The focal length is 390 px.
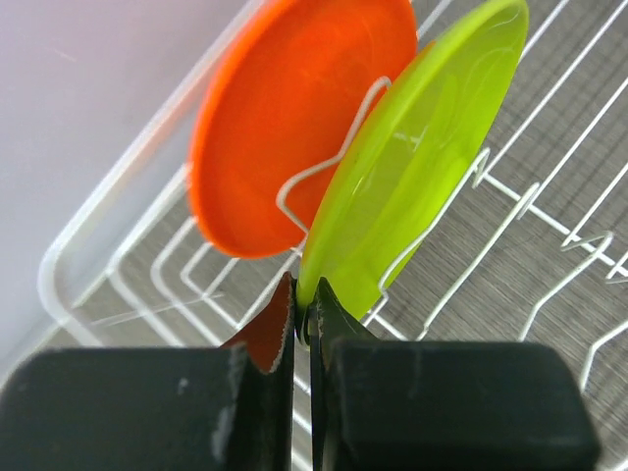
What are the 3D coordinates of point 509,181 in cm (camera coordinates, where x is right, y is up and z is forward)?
(12.7, 3.7, 25.0)

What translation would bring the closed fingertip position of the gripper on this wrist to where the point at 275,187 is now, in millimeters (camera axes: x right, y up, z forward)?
(-17, 43, 46)

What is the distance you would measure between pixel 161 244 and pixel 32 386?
0.264m

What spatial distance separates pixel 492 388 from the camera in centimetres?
3.2

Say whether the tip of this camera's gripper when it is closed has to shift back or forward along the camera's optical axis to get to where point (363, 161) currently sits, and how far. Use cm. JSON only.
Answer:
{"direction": "back", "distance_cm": 5.0}

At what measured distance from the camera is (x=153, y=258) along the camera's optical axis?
0.280m

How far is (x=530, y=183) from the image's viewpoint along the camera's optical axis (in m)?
0.249

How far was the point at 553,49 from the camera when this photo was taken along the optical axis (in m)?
0.254

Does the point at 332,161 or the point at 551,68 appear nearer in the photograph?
the point at 332,161

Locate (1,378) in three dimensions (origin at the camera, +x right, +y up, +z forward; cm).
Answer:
(-23.9, -10.7, 29.0)

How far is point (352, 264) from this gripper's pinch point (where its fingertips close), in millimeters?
40

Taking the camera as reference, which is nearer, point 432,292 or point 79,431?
point 79,431

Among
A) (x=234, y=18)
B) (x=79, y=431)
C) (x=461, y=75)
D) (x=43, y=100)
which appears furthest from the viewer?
(x=234, y=18)

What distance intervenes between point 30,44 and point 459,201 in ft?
0.792

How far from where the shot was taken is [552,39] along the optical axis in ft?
0.836

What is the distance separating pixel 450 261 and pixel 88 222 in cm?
20.6

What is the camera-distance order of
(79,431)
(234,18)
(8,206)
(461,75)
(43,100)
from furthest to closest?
(234,18) > (8,206) > (43,100) > (461,75) > (79,431)

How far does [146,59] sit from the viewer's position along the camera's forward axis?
0.211 metres

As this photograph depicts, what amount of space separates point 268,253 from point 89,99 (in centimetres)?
12.5

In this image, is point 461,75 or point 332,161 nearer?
point 461,75

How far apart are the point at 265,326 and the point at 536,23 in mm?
285

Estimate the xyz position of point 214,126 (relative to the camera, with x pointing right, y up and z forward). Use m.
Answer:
(-0.037, 0.041, 0.142)

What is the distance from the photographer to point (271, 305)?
0.357 ft

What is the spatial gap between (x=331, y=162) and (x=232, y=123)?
66mm

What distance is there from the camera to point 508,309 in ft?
0.791

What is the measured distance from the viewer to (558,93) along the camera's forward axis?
251 mm

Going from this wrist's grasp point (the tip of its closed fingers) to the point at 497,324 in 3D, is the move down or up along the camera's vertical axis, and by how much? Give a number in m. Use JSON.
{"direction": "down", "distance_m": 0.036}
